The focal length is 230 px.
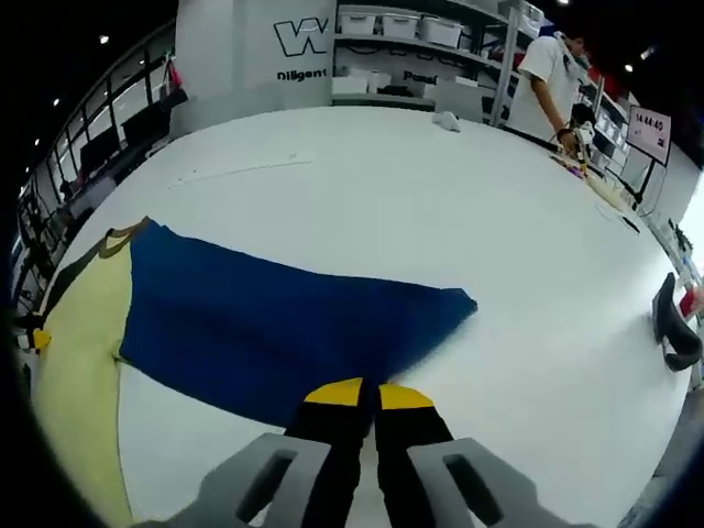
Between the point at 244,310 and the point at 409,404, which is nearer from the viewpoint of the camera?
the point at 409,404

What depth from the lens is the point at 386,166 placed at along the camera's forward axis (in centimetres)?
31.1

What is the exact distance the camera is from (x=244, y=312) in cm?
14.2

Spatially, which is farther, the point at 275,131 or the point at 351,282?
the point at 275,131

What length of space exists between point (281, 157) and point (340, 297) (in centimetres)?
30.4

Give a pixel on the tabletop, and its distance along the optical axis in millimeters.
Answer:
(440, 197), 262 millimeters

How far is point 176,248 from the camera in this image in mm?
183

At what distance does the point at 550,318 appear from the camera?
0.155m

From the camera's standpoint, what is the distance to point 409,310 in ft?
0.458

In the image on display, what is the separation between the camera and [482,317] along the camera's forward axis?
0.156 meters

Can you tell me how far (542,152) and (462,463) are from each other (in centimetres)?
107.0

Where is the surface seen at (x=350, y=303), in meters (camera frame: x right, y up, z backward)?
(-0.009, -0.018, -0.147)

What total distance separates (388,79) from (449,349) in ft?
7.574

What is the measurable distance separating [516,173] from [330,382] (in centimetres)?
49.6

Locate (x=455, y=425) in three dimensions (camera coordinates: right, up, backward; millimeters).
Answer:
(53, -88, -108)

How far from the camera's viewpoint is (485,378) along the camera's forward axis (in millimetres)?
126

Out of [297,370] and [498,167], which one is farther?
[498,167]

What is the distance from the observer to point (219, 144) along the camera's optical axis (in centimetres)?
43.3

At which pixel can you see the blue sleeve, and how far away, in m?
[274, 326], 0.138 m
